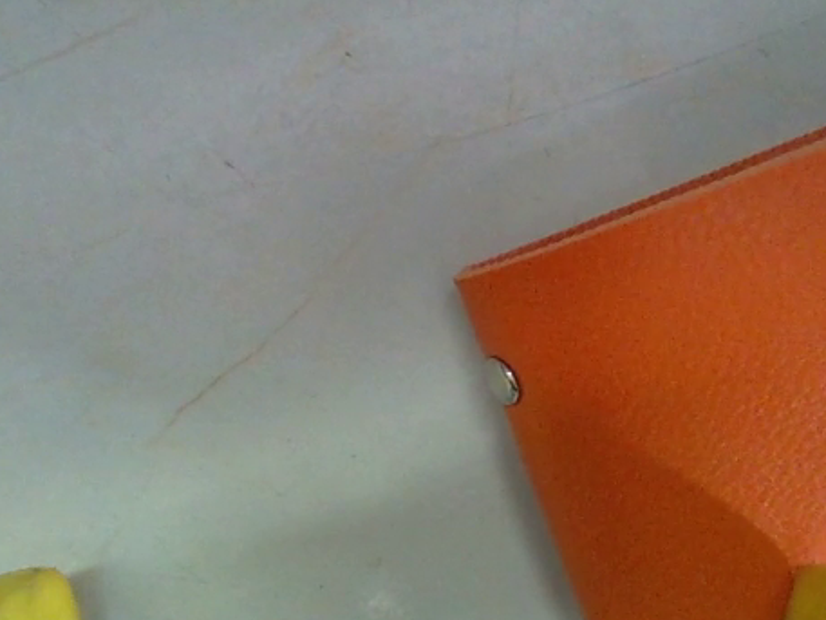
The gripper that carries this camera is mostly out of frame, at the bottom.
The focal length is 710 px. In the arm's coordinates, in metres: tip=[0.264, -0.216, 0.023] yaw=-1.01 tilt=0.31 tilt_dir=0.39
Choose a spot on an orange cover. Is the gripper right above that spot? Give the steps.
Orange cover: pixel (752, 353)
Where the gripper would land: (427, 578)
Gap right in the picture ≈ 0.037 m
Gap up in the picture ≈ 0.033 m
Picture right, in the arm's axes = (cos(yaw), sin(yaw)) = (cos(-1.01), sin(-1.01)) = (0.532, -0.847)
Picture up, in the arm's axes = (-sin(yaw), cos(yaw)) = (0.847, 0.532)
Move = gap right × picture right + gap up × picture up = 0.037 × (0.532, -0.847) + 0.033 × (0.847, 0.532) = (0.048, -0.014) m
New position = tip + move = (0.264, -0.216) + (0.048, -0.014) = (0.312, -0.230) m
Distance to move = √(0.048² + (-0.014)²) = 0.050 m
Lined up (within 0.02 m)? 0.050 ≥ 0.02, so no
